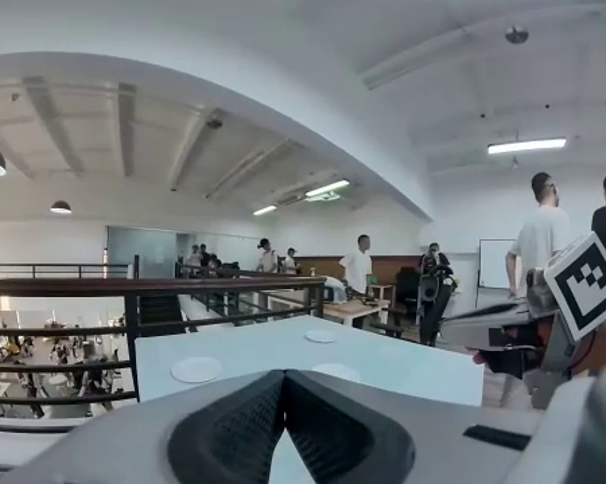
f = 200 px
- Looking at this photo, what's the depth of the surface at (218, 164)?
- 485.0 cm
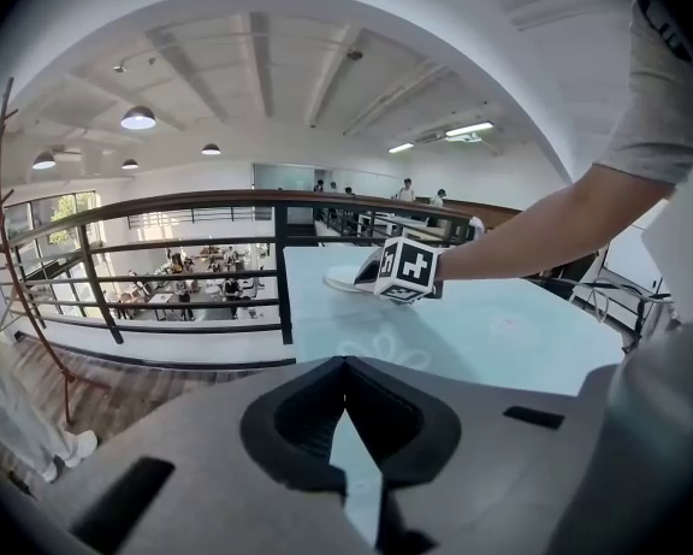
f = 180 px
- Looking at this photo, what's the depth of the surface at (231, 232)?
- 528.7 cm
